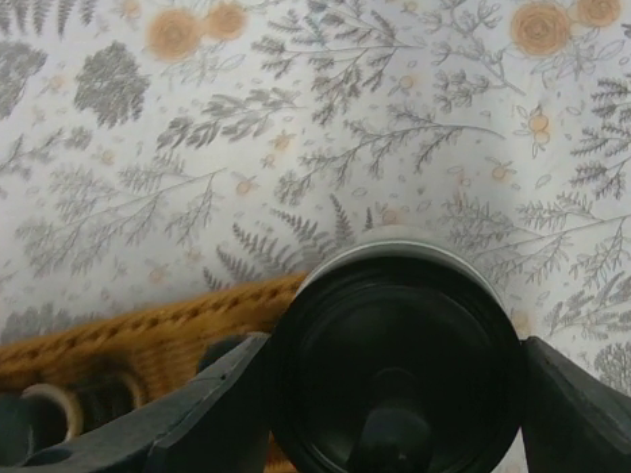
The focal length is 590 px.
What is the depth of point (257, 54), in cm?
41.6
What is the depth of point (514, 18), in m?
0.396
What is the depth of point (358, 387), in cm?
13.1
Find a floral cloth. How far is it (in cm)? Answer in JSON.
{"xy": [129, 120], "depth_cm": 42.5}
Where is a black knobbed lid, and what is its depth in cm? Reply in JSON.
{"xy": [395, 391], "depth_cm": 12.3}
